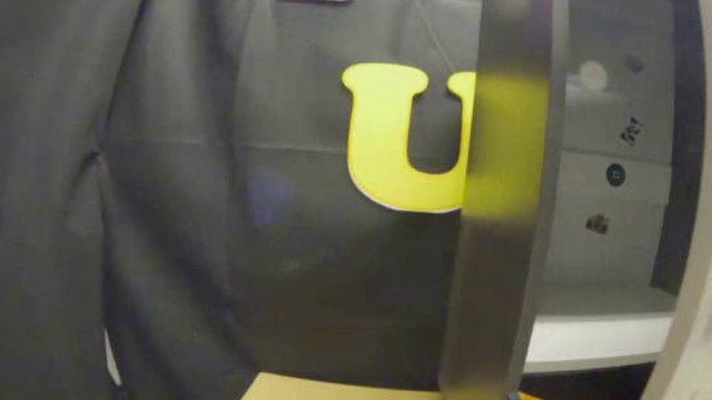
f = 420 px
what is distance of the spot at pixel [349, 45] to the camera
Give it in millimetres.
786 millimetres from the camera.
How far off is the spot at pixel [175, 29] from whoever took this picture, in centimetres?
Somewhere near 79.4 centimetres.
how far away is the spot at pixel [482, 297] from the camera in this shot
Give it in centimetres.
46.5 centimetres, roughly.
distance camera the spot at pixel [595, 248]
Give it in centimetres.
Approximately 60.7 centimetres.
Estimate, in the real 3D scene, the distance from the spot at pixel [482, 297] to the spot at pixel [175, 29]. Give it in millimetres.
approx 868 millimetres
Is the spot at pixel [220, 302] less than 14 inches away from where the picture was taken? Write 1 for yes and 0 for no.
0
